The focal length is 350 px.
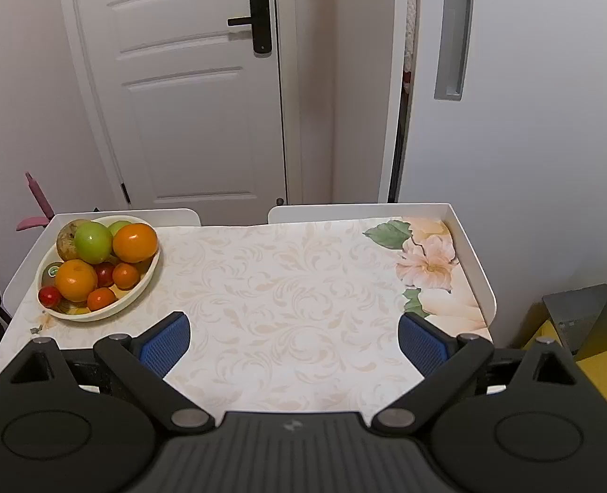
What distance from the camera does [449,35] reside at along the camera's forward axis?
387 millimetres

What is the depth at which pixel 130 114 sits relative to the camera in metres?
1.212

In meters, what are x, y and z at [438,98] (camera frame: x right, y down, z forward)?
(0.199, -0.214, 0.452)

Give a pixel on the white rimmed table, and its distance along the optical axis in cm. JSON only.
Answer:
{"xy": [473, 264], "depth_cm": 41.2}

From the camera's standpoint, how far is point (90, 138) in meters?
1.221

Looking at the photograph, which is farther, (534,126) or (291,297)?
(534,126)

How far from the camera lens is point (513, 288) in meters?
0.766

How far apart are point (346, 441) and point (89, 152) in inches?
60.68

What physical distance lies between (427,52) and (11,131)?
3.688 feet

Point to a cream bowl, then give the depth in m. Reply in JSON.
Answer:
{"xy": [144, 281], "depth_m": 0.395}

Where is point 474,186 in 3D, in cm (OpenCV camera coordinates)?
(30.1, -10.4, 55.9)

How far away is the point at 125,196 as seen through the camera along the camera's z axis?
147.6 centimetres

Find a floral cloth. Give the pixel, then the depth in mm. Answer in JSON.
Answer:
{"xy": [287, 283], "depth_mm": 436}

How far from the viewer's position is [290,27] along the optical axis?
3.342 ft

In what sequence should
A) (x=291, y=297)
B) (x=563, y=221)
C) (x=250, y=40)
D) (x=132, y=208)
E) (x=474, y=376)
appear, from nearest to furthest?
(x=474, y=376), (x=291, y=297), (x=563, y=221), (x=250, y=40), (x=132, y=208)

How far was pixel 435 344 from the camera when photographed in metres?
0.104

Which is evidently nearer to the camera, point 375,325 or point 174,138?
point 375,325

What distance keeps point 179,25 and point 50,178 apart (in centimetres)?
70.8

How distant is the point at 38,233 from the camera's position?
92.4cm

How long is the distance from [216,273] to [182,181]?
3.704 feet
